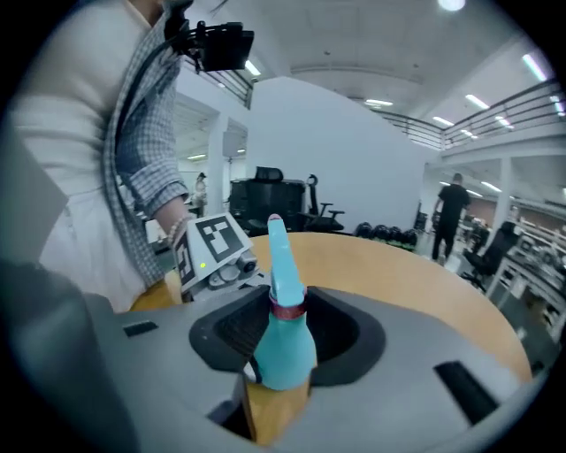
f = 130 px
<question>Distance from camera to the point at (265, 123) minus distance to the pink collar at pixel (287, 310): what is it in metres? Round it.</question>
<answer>~2.6 meters.</answer>
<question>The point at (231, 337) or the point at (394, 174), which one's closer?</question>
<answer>The point at (231, 337).</answer>
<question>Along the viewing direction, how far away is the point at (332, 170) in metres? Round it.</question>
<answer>~2.5 meters.</answer>
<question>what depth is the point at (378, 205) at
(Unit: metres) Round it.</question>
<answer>~2.4 meters.</answer>
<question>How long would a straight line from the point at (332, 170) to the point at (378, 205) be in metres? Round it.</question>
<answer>~1.2 meters.</answer>
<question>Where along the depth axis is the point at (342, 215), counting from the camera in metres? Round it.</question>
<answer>~2.6 meters.</answer>
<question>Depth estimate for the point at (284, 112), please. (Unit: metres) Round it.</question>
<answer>~2.5 meters.</answer>
